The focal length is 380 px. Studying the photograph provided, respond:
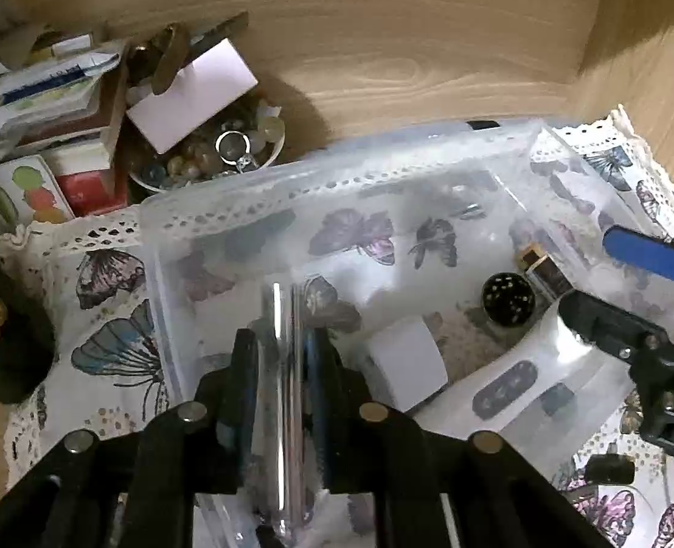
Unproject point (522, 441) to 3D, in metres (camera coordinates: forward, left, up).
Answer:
(0.172, -0.103, -0.092)

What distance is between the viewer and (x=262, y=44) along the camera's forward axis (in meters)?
0.238

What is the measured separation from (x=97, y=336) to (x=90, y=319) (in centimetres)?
1.4

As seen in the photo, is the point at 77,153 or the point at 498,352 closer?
the point at 77,153

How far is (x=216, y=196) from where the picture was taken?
156 millimetres

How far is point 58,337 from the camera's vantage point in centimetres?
17.1

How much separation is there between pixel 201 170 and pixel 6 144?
117 mm

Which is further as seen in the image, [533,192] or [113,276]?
[533,192]

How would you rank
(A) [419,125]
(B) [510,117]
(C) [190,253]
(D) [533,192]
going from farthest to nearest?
1. (B) [510,117]
2. (A) [419,125]
3. (D) [533,192]
4. (C) [190,253]

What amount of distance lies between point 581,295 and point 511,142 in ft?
0.785

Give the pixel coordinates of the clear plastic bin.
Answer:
(157, 242)

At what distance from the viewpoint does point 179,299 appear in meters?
0.197

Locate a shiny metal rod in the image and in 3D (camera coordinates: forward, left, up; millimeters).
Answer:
(284, 400), at (118, 16, -42)

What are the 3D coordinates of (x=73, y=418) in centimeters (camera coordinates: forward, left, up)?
(14.6, 13.1, -7.8)

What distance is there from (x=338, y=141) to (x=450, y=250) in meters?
0.160

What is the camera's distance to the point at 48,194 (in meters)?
0.145

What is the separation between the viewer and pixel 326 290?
215 mm

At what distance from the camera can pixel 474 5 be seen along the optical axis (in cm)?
26.3

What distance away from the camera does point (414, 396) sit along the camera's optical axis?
0.154 meters
